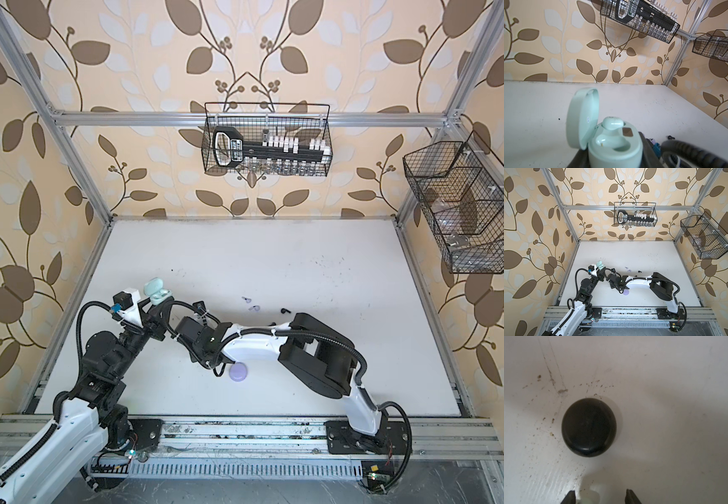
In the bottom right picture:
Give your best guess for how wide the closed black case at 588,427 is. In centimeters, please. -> about 4.8 cm
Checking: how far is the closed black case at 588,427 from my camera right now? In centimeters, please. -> about 9.2 cm
